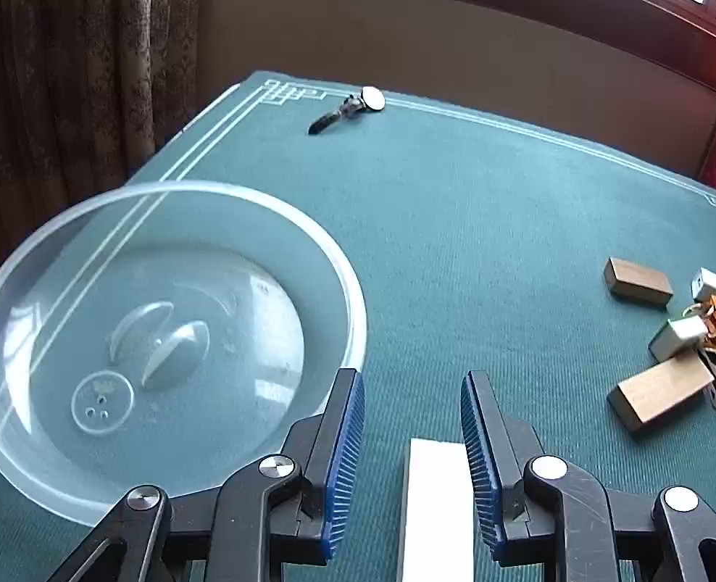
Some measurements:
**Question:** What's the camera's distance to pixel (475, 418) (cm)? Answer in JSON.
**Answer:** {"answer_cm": 9.8}

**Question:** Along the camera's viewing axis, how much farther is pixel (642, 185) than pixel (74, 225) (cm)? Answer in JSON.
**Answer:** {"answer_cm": 20.2}

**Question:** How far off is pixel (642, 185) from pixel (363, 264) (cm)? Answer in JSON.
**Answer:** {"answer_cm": 39.1}

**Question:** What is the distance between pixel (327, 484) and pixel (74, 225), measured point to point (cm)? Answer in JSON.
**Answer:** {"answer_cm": 26.3}

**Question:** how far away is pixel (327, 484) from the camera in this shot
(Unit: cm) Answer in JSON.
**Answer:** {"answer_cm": 7.8}

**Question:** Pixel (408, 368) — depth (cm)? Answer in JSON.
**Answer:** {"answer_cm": 24.0}

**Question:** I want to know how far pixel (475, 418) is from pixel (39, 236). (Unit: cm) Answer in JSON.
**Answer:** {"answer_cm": 27.4}

